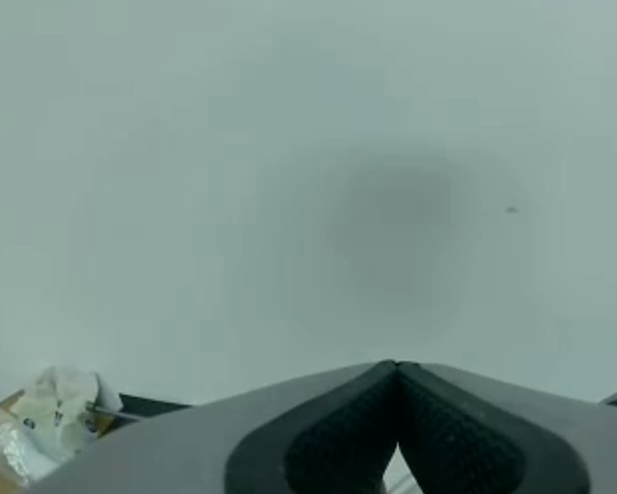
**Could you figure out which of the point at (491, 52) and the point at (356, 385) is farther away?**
The point at (491, 52).

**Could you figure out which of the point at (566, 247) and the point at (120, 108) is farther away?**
The point at (120, 108).

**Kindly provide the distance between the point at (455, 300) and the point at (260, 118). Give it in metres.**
About 0.414 m.

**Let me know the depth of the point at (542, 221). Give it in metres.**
About 0.400 m.

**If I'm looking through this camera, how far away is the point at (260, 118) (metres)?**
About 0.443 m.

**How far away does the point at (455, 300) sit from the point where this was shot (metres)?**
About 0.425 m.

